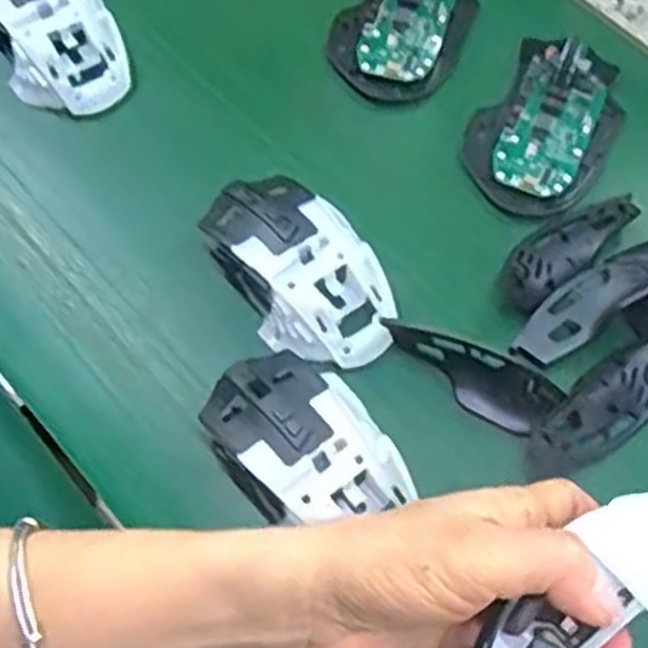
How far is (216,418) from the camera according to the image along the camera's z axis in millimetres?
409

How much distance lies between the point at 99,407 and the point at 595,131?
303 millimetres

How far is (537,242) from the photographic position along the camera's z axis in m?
0.464

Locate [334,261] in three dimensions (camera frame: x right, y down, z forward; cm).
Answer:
(0.6, -2.9, 43.1)

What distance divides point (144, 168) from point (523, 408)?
0.767 feet

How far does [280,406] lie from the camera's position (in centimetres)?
38.5

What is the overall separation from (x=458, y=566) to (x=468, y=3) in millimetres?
386

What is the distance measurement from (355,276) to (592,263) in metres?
0.123

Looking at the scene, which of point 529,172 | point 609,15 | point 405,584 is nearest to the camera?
point 405,584

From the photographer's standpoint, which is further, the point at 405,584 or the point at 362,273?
the point at 362,273

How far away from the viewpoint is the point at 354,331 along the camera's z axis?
0.433m

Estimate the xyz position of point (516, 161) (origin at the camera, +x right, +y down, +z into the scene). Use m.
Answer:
(0.104, -0.086, 0.483)

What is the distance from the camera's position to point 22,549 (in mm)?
320

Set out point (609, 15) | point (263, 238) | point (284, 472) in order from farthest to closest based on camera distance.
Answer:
point (609, 15), point (263, 238), point (284, 472)

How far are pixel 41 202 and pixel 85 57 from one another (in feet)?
0.294

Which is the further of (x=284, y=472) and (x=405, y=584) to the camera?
(x=284, y=472)

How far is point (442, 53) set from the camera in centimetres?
52.6

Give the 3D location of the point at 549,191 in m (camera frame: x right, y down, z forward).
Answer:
(0.120, -0.069, 0.477)

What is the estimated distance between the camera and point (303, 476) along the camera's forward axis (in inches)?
14.78

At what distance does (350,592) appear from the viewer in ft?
0.901

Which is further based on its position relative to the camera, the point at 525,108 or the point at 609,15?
the point at 609,15

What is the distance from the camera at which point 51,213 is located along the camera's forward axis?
47.9 centimetres

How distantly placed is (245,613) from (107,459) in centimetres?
15.0
